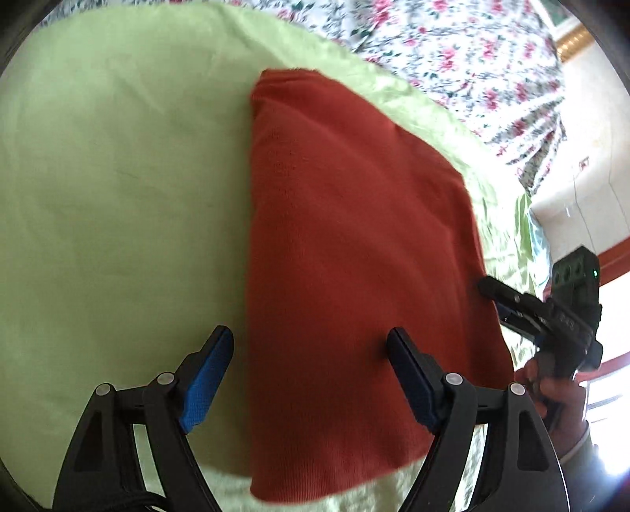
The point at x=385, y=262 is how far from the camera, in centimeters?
12.4 cm.

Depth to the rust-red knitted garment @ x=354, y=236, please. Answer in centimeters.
11.9 cm.

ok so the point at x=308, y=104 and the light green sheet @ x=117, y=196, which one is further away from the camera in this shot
The point at x=308, y=104.

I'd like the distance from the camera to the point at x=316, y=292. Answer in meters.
0.101 m.

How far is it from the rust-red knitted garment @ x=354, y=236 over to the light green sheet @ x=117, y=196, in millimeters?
133 mm.

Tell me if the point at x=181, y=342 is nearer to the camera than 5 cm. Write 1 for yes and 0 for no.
0

